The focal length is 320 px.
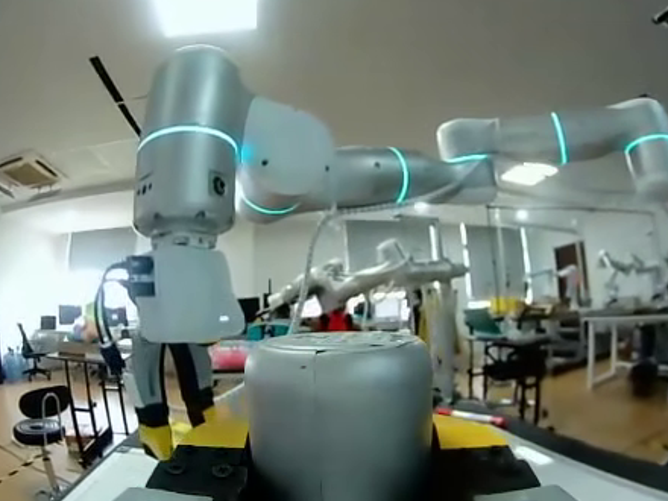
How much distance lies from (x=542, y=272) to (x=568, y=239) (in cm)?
76.1

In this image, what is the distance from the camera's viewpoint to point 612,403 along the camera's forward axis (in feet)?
5.678

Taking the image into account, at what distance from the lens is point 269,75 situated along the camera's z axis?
2.116m

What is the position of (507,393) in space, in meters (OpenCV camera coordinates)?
(1.609, 1.304, 2.446)

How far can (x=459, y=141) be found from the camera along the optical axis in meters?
0.506

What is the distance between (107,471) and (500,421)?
23.57 inches

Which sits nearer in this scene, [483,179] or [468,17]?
[483,179]

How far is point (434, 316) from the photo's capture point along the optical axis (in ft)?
6.993

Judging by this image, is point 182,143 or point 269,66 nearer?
point 182,143

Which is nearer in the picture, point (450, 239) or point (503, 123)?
point (503, 123)

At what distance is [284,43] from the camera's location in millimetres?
1806

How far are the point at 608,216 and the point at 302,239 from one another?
4.553 metres

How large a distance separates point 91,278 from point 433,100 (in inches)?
201.23

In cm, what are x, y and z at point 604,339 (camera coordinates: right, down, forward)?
(359.3, 108.8, 301.8)

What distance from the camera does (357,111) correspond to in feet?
8.795

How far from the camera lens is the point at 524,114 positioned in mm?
2469

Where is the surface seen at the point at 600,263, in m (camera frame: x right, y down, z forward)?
(3.078, 0.067, 2.790)

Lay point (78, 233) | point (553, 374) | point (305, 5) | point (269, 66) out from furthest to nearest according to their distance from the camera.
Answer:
point (78, 233) → point (553, 374) → point (269, 66) → point (305, 5)

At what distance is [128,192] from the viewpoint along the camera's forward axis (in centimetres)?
344.2

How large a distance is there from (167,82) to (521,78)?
2.707 meters

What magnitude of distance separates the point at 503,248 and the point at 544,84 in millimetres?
2892

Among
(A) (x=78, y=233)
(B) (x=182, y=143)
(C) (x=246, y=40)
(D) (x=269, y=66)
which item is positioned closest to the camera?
(B) (x=182, y=143)

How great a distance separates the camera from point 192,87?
0.780 feet
